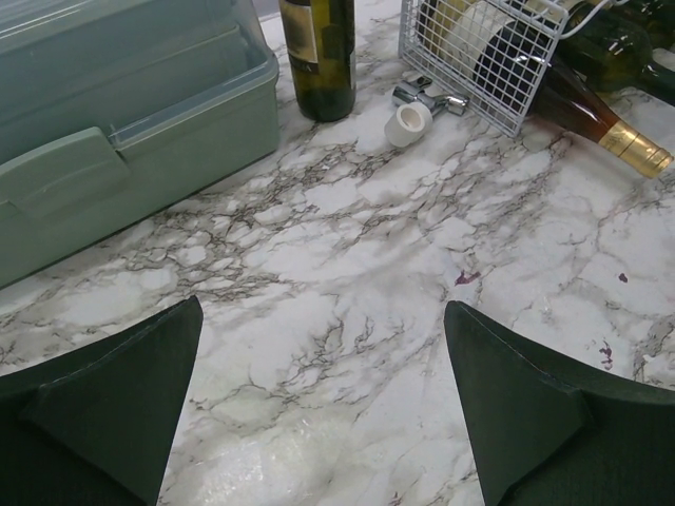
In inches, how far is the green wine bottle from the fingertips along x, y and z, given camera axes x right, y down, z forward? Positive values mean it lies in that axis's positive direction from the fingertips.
(-0.5, -9.0, 10.7)
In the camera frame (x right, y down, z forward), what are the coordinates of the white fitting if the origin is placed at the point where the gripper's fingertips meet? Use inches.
(3.4, -6.9, 11.3)
